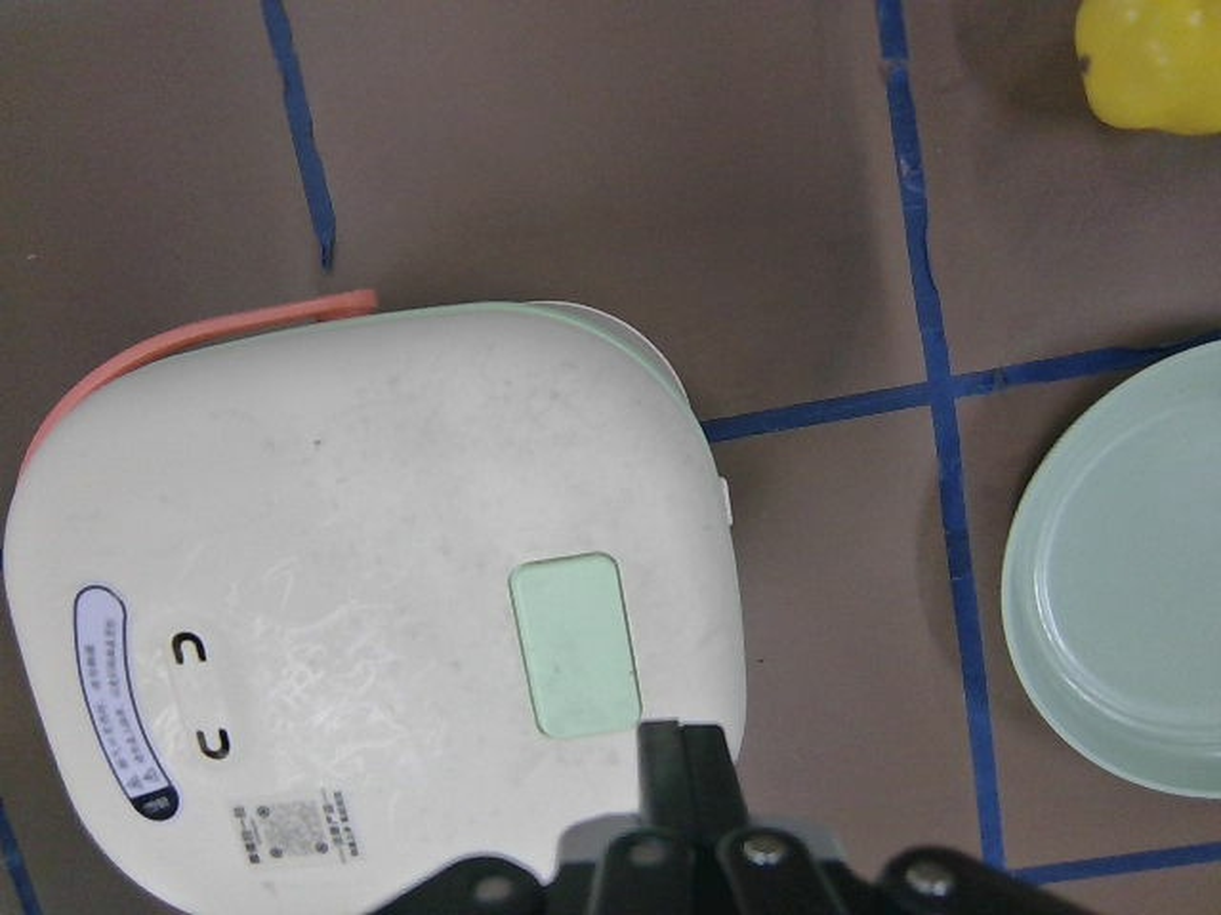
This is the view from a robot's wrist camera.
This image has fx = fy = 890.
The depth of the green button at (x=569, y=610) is 0.21 metres.
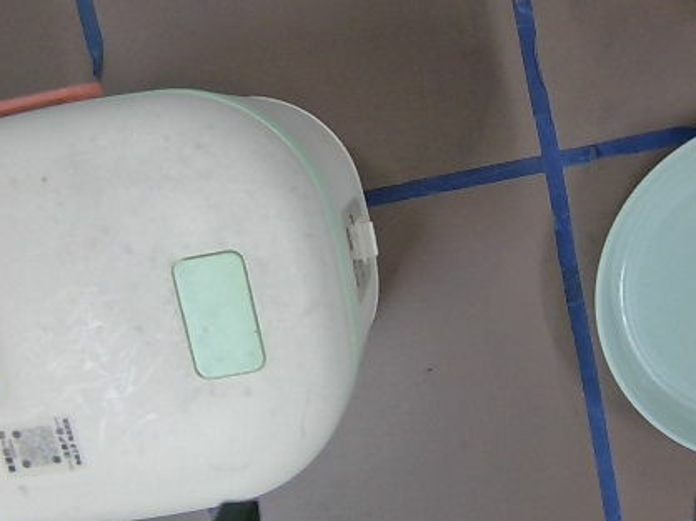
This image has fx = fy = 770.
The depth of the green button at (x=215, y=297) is 0.28 metres.
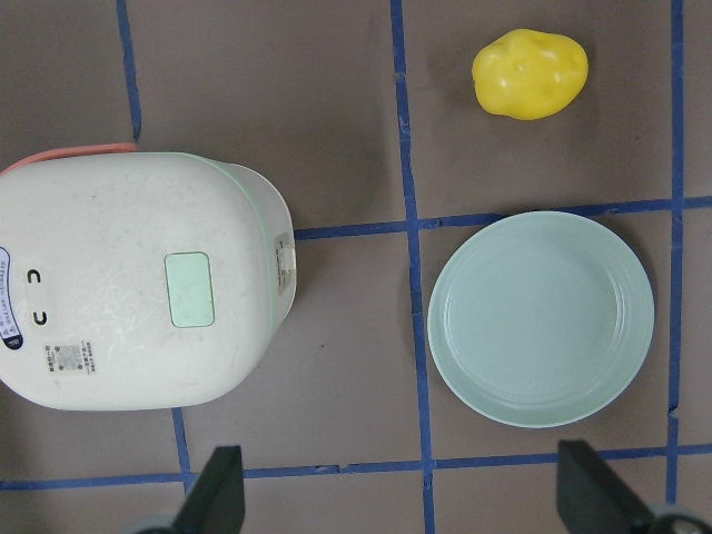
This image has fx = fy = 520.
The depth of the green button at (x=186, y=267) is 0.31 metres.
